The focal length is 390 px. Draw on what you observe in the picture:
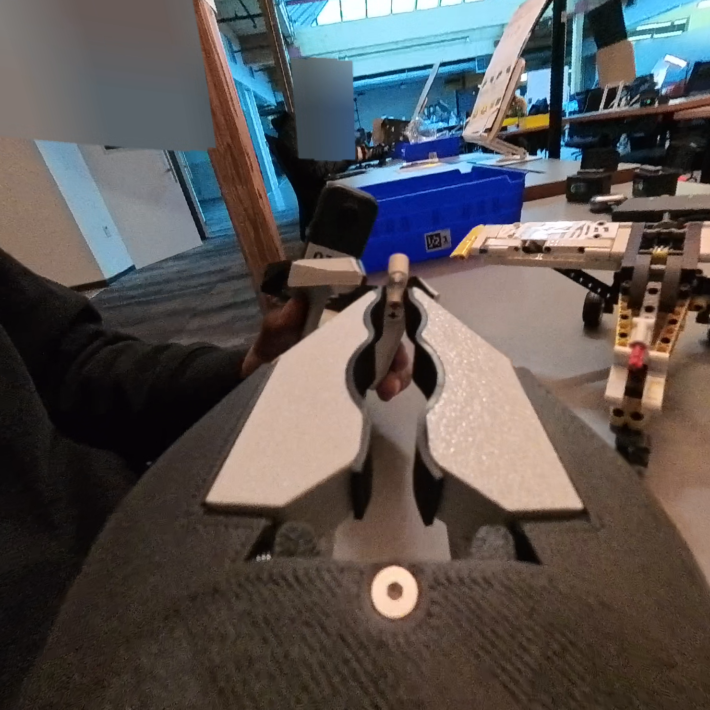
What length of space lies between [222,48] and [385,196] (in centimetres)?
152.9

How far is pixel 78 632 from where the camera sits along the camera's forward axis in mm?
57

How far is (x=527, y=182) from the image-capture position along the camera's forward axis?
0.84m

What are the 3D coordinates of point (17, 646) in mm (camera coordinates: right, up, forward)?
(-143, -124, 198)

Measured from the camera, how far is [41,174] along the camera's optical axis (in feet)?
11.23

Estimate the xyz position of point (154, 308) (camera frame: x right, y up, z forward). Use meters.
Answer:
(-1.453, 0.378, 3.054)

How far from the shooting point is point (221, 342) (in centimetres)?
222.5

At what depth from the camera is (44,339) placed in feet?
1.13

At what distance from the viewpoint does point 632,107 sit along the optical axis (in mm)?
1996

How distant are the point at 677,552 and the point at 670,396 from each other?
0.24 metres

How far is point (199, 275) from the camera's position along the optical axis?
3.68 meters

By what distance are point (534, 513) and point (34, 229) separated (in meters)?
4.46

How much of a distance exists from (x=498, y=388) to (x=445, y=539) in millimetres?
141

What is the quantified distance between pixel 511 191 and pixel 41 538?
59.3cm

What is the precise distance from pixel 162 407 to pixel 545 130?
185.97 inches

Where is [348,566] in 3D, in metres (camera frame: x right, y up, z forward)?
(0.000, -0.028, 0.056)

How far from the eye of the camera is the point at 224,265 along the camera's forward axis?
382.6 centimetres

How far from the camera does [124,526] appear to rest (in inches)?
2.68
